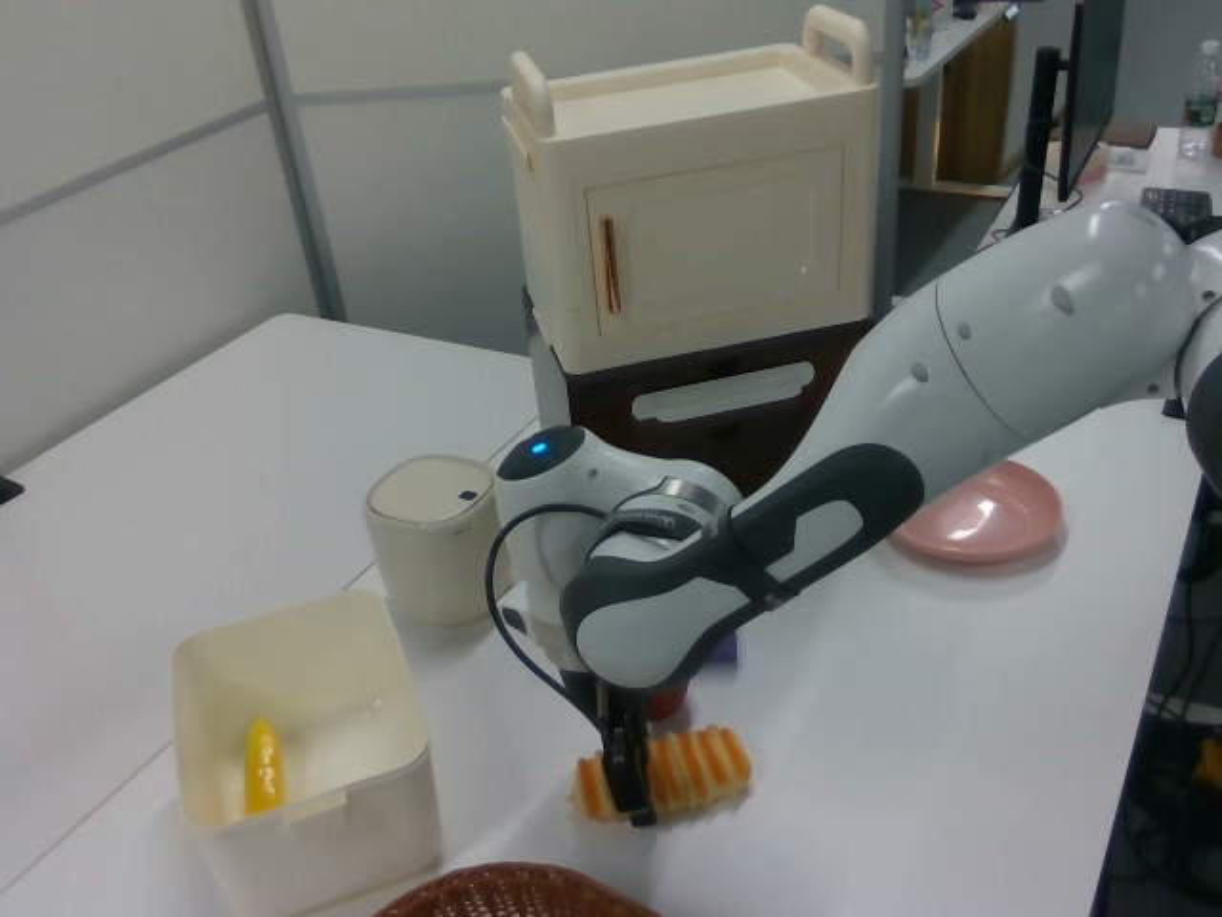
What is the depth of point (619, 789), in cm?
90.7
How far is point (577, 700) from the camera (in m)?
0.912
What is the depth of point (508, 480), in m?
0.807
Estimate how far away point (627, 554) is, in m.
0.740
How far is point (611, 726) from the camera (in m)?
0.914
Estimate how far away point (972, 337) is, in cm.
62.2
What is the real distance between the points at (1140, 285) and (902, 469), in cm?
15.2
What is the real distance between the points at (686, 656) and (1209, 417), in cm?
32.5
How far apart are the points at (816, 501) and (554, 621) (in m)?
0.273
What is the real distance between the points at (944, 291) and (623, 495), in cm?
26.5
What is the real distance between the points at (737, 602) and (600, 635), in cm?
9.0
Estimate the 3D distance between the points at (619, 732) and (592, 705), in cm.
3.5
